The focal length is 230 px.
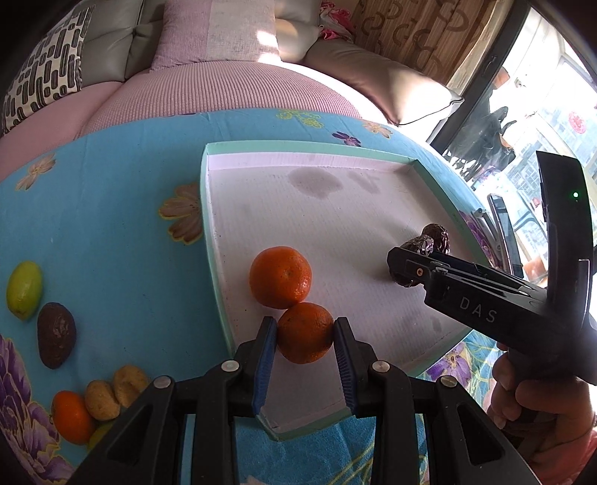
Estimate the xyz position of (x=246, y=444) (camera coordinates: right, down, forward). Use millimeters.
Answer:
(-33, 108, 102)

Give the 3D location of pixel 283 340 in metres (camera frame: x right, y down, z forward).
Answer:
(-0.010, 0.042, 0.120)

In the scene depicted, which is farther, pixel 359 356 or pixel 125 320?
pixel 125 320

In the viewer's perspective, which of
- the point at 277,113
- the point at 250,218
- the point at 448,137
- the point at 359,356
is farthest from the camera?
the point at 448,137

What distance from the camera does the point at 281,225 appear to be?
7.44 inches

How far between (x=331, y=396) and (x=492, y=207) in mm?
383

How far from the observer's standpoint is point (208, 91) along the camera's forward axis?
310mm

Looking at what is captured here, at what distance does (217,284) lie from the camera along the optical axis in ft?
0.412

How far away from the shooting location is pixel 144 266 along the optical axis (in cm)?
14.0

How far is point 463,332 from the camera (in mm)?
166

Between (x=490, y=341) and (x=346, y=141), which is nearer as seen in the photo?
(x=490, y=341)

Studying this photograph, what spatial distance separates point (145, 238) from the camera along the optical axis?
15.1cm

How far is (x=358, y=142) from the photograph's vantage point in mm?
323

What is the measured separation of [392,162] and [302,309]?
26.3 cm

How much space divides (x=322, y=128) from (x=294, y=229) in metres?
0.228

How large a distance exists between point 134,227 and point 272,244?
121 millimetres

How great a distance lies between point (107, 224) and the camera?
144mm
